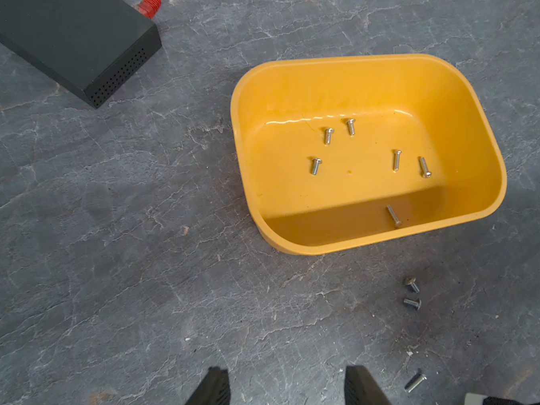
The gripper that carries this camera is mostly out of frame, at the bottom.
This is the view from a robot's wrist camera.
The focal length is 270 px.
Where's the black box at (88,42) relative to the claw, left or right? Answer: The black box lies to the gripper's left.
If I'm looking through this camera, how far away is the black box? Answer: The black box lies at roughly 25.2 cm from the camera.
For alignment with the black box, how much vertical motion in the tool frame does the gripper need? Answer: In the wrist camera image, the vertical offset of the black box from the gripper's pointing line is 12.4 cm up.
